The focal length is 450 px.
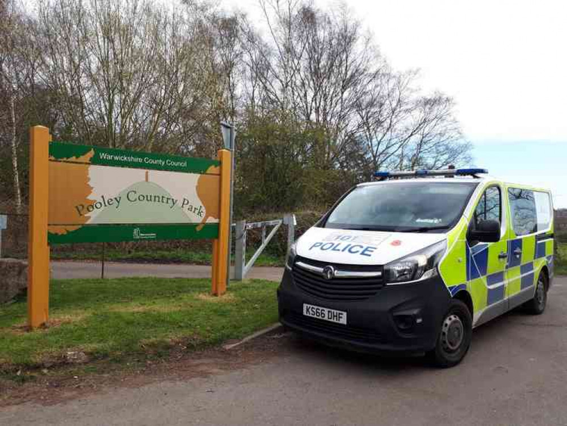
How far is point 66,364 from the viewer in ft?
14.0

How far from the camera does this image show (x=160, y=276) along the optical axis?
9.66m

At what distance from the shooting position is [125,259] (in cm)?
1287

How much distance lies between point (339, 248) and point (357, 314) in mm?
723

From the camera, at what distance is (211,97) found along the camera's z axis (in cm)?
1675

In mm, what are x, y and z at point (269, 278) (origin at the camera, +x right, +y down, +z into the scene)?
(-311, 1436, 9906)

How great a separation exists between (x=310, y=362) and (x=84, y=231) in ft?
10.4

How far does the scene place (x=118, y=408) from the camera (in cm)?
349

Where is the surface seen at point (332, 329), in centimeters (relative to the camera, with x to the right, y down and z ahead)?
(48, 113, 440)

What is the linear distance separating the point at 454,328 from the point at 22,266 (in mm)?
6539

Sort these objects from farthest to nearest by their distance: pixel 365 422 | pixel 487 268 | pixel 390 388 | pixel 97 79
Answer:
pixel 97 79 → pixel 487 268 → pixel 390 388 → pixel 365 422

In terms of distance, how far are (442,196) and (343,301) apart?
1.87m

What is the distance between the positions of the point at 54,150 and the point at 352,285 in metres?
3.70

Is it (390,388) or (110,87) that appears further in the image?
(110,87)

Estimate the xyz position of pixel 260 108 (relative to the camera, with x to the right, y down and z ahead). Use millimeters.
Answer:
(-904, -4045, 17562)

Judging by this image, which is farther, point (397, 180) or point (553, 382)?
point (397, 180)

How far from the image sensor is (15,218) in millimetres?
13289

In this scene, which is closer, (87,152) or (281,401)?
(281,401)

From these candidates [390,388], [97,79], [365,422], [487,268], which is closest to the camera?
[365,422]

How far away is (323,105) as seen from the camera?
24953mm

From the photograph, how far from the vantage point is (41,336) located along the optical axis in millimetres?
4754

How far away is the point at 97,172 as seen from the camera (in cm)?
563

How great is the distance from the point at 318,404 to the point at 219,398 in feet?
2.68
